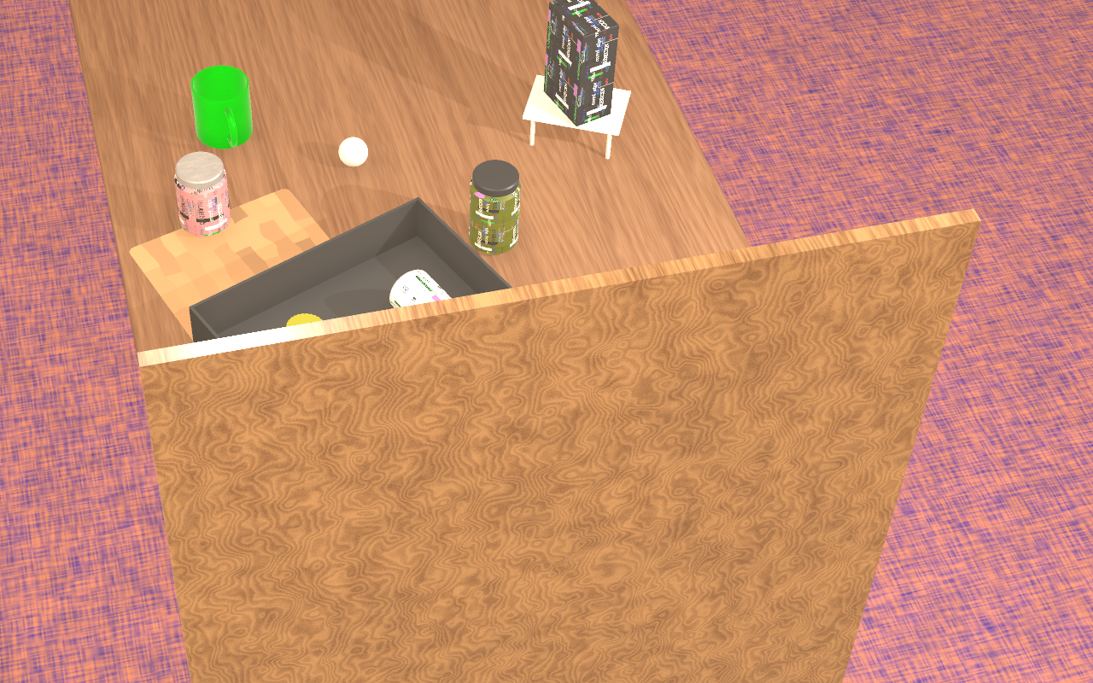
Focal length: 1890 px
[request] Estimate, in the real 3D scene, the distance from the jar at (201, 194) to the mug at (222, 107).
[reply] Approx. 0.7 feet.
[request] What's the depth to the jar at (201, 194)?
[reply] Approx. 8.8 feet.
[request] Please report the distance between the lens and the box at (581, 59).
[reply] Approx. 9.1 feet.
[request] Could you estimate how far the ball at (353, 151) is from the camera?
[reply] Approx. 9.3 feet.
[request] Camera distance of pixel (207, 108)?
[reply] Approx. 9.3 feet.
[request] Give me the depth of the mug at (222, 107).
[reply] Approx. 9.3 feet.
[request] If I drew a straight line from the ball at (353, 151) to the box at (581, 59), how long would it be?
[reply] Approx. 1.2 feet.
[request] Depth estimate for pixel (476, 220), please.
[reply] Approx. 8.9 feet.
